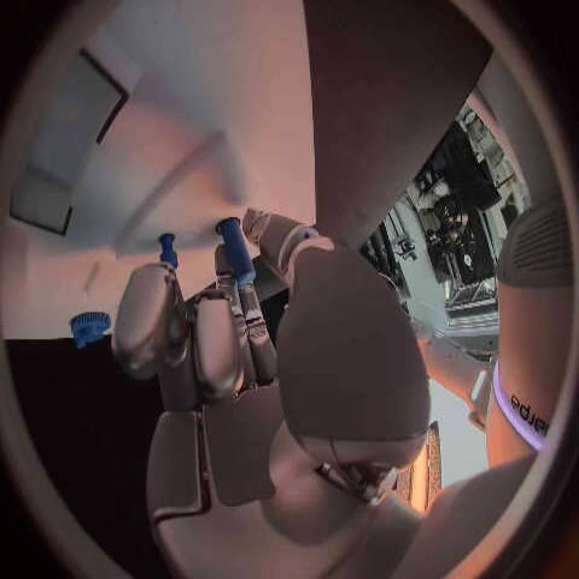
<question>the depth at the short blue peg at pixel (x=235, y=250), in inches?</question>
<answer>4.7 in</answer>
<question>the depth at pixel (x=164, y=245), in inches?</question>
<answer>3.8 in</answer>
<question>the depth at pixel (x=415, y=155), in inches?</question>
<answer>5.8 in</answer>
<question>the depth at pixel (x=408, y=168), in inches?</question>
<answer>6.8 in</answer>
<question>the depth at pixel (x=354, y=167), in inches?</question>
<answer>5.6 in</answer>
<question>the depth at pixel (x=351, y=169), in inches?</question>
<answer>5.7 in</answer>
